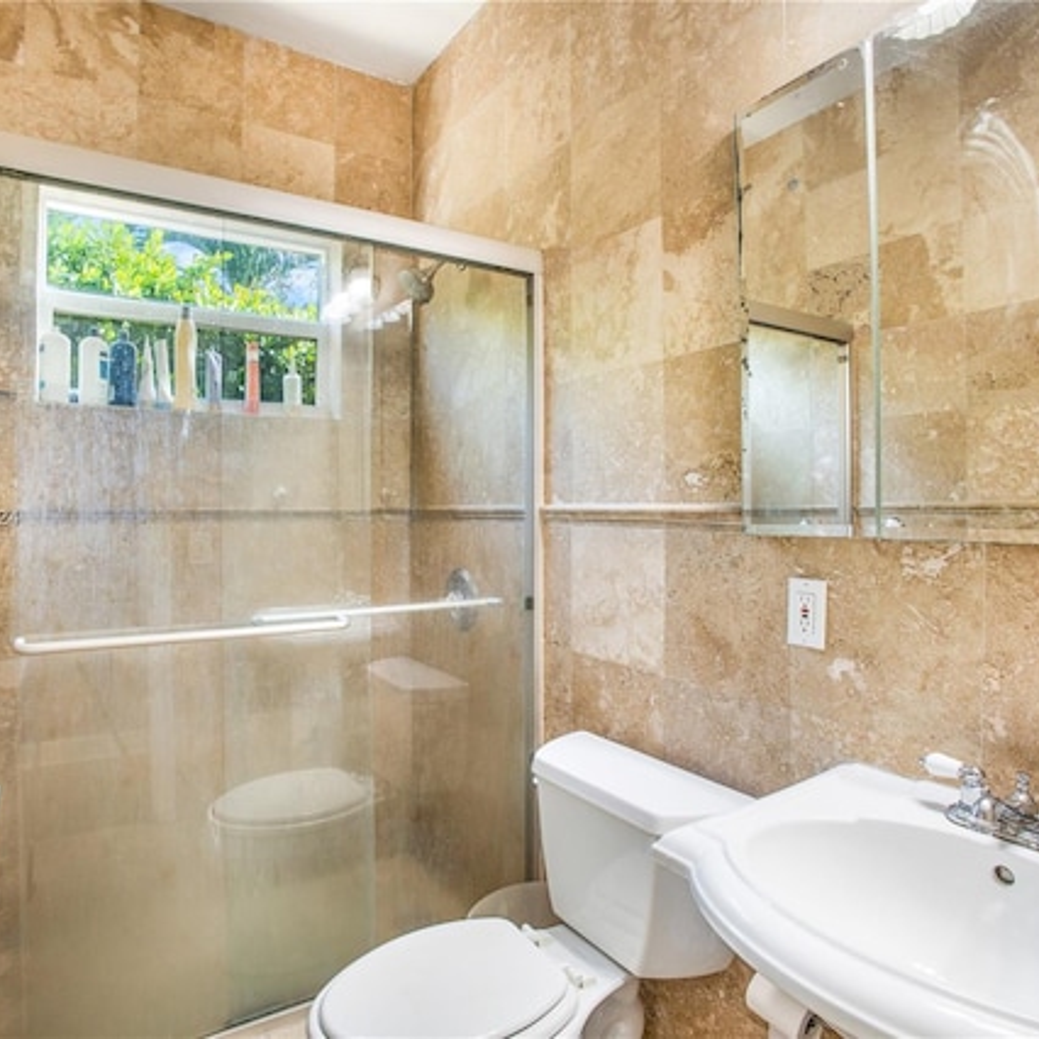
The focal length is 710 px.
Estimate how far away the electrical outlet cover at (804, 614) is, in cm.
123.9
